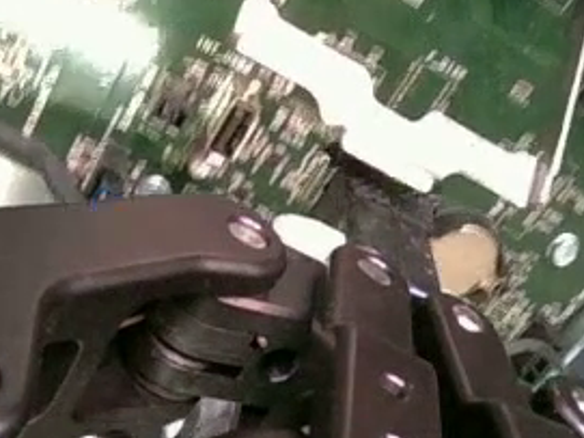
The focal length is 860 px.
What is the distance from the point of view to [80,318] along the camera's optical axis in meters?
0.093

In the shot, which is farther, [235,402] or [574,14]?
[574,14]

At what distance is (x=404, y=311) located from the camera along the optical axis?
11.6cm

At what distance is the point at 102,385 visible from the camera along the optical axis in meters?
0.106

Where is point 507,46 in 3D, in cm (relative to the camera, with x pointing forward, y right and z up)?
(18.7, 4.7, 3.7)

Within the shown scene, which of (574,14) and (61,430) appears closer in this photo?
(61,430)

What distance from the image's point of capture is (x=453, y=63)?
0.617 ft

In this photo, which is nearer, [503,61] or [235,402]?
[235,402]

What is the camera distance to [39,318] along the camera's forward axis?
0.082 m

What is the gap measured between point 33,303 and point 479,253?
141 millimetres

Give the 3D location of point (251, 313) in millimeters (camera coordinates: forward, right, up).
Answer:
(113, -5, -13)

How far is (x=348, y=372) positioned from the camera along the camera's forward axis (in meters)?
0.091

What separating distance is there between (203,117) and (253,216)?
73 mm

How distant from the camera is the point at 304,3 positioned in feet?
0.591

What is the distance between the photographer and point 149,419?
0.108 m

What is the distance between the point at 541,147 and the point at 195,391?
0.389 feet

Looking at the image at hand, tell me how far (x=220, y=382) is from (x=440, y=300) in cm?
4.0
